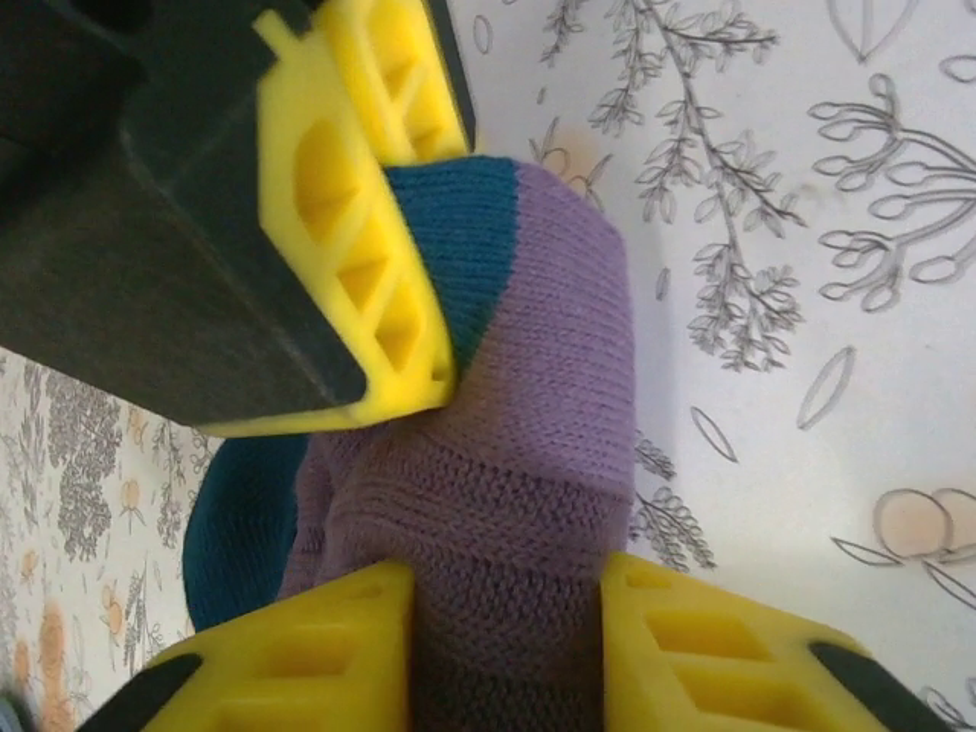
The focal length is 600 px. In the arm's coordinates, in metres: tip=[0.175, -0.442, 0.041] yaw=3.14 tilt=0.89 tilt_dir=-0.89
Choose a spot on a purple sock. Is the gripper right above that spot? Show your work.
Purple sock: pixel (499, 491)
Going straight down, the gripper lands at: (504, 584)
Offset right in the image ≈ 0.011 m
Offset up in the image ≈ 0.015 m
Image right, in the arm's axes = (cos(yaw), sin(yaw)) = (cos(3.14), sin(3.14)) = (-1.000, 0.002)
Image up, in the arm's axes = (-sin(yaw), cos(yaw)) = (-0.002, -1.000)
Move = offset right · image right + offset up · image up = 0.011 · (-1.000, 0.002) + 0.015 · (-0.002, -1.000) = (-0.011, -0.015) m
Goal = tip + move = (0.175, -0.442) + (-0.011, -0.015) = (0.164, -0.457) m
Distance to move = √((-0.011)² + (-0.015)²) = 0.019 m
Lined up (within 0.02 m)? 0.019 < 0.02, so yes
